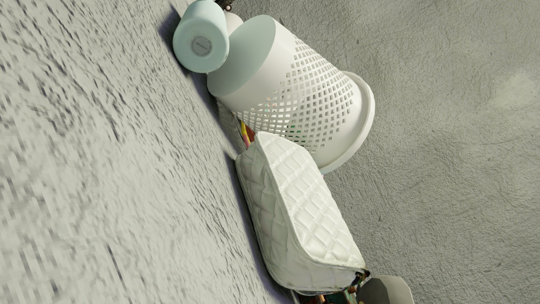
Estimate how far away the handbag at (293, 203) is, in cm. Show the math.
Opposite edges: (258, 131), (338, 292)
Physical size ~ 22.1 cm
Apparent size = sqrt((338 - 258)**2 + (292 - 131)**2) = 180 px
Focal length ~ 390 px
Depth = focal length * physical size / apparent size = 390 * 22.1 / 180 = 47.9 cm
